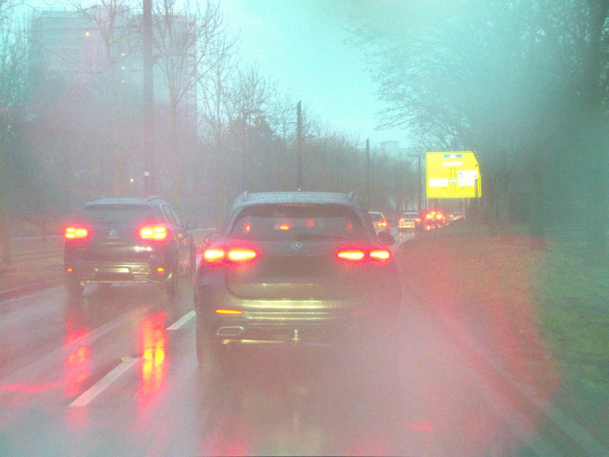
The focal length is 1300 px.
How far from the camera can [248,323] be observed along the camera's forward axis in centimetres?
1081

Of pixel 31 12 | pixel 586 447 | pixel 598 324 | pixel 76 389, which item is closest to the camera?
pixel 586 447

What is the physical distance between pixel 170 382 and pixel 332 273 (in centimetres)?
161

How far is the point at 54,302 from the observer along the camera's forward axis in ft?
66.9

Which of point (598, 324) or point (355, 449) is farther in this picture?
point (598, 324)

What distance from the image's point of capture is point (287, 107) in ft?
35.7

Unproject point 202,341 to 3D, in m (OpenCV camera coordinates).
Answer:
(-0.85, 0.94, 10.87)

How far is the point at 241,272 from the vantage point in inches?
431

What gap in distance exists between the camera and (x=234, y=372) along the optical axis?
10.8 metres

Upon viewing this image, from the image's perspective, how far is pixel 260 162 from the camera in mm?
10899

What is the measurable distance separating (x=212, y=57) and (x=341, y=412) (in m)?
35.6

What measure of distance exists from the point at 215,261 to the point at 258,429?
4.70 ft

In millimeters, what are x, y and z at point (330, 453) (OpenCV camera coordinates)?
(213, 1833, 10718)

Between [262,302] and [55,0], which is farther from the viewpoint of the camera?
[55,0]

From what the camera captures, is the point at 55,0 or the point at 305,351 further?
the point at 55,0

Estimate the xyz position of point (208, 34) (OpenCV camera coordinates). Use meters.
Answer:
(-3.28, -6.59, 44.68)

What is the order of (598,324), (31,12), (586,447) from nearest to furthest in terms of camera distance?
(586,447) → (598,324) → (31,12)

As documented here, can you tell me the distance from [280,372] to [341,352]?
0.53m

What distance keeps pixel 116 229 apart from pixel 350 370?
10.4 meters

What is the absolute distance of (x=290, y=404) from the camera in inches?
426

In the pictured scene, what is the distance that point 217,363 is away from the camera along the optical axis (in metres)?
10.8

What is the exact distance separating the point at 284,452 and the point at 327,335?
3.35 feet

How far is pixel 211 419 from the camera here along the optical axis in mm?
10804
